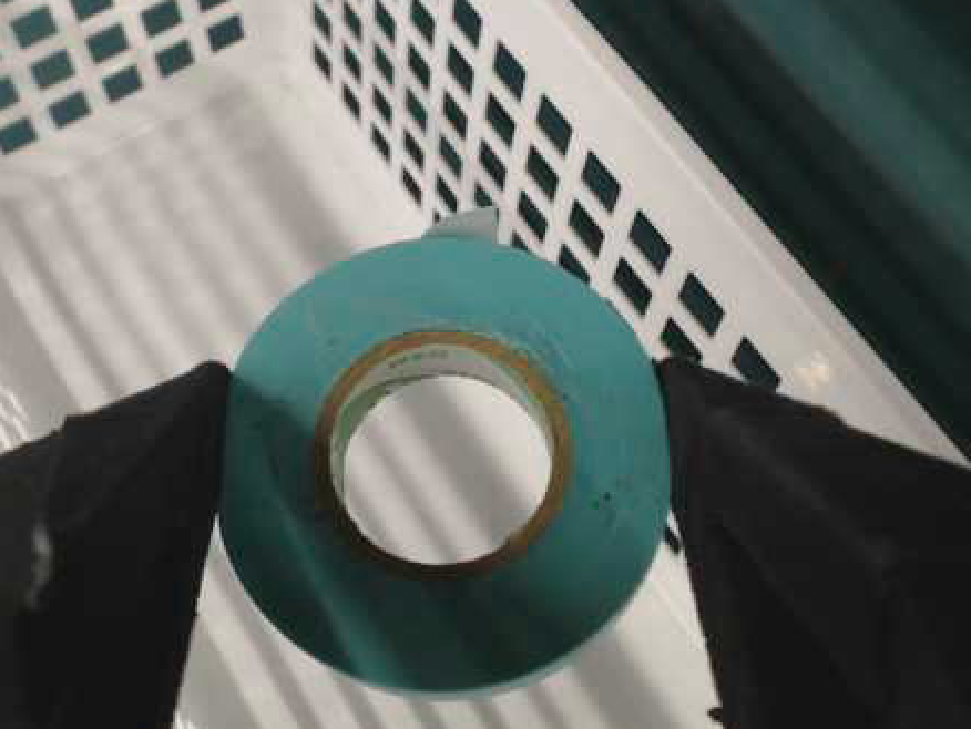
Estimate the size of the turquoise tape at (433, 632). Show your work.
Real size: about 4.5 cm
Opposite edges: (227, 451), (668, 480)
Size in pixels = sqrt((668 - 227)^2 + (480 - 451)^2) = 442 px
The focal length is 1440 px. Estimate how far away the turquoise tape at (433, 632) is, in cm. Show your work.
Depth = focal length * real size / size in pixels = 1440 * 4.5 / 442 = 14.7 cm
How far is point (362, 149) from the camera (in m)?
0.383
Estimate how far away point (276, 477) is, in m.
0.149
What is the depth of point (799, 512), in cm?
11.1
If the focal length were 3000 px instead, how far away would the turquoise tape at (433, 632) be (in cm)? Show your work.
Depth = focal length * real size / size in pixels = 3000 * 4.5 / 442 = 30.5 cm
